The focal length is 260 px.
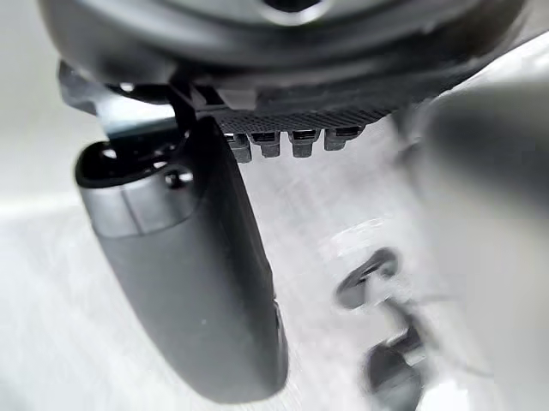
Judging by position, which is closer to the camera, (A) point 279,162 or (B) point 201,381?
(B) point 201,381

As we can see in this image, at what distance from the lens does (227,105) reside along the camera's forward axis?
6.4 cm

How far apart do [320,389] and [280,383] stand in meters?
0.787

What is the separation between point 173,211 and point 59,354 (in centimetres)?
129.0

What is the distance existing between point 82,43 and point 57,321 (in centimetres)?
120.2

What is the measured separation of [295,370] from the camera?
2.373 feet

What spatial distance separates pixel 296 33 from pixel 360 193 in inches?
22.62

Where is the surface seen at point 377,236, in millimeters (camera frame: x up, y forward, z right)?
(-63, 598, 228)

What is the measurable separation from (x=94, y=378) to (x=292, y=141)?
3.962ft

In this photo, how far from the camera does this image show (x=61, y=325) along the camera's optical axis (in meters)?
0.898

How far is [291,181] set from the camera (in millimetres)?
613

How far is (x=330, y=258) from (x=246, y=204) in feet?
1.950

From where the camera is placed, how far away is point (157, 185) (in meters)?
0.045

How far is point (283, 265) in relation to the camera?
663mm

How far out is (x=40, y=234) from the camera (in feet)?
2.725

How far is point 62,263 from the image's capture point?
0.832m

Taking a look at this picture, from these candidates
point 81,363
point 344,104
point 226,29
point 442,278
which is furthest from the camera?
point 81,363

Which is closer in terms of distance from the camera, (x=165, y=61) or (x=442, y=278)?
(x=165, y=61)

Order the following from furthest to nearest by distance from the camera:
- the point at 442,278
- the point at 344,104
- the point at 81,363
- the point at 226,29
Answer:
1. the point at 81,363
2. the point at 442,278
3. the point at 344,104
4. the point at 226,29

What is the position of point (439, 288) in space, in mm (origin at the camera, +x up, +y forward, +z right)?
(-181, 592, 367)

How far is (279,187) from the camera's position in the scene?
62.2 cm

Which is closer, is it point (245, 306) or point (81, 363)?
point (245, 306)

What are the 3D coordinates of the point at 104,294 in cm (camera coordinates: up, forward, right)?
(-26.5, 81.6, -54.5)
